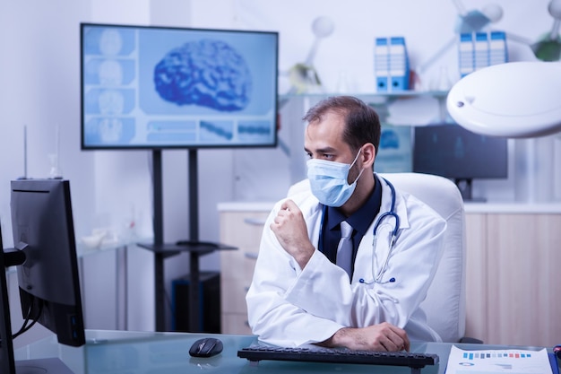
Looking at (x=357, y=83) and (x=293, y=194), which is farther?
(x=357, y=83)

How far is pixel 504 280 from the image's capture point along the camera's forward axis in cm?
328

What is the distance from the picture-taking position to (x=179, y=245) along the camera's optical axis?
320cm

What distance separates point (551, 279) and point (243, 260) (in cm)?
150

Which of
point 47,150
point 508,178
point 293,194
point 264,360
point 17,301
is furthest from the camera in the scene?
point 508,178

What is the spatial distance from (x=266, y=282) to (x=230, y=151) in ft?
7.86

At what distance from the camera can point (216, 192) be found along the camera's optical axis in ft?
13.5

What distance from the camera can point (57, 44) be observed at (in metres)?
3.25

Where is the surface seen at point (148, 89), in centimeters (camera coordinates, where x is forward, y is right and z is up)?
(315, -61, 45)

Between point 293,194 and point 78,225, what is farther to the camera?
point 78,225

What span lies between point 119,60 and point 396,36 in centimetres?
160

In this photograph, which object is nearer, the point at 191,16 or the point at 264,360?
the point at 264,360

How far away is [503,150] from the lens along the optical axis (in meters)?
3.60

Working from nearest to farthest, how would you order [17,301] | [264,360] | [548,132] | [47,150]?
1. [548,132]
2. [264,360]
3. [17,301]
4. [47,150]

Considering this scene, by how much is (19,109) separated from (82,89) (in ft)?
0.93

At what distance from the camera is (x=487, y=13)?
3.74 meters

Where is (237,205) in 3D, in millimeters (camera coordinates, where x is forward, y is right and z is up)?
(3504, -223, -97)

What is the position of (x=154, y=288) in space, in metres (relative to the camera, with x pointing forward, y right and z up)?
(3.45, -0.64, -0.51)

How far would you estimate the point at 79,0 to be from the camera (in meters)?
3.48

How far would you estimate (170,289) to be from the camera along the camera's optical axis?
3828 mm

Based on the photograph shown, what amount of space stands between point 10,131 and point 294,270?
5.52 feet

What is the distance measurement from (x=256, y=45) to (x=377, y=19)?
3.09 ft

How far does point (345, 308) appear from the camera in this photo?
162 cm
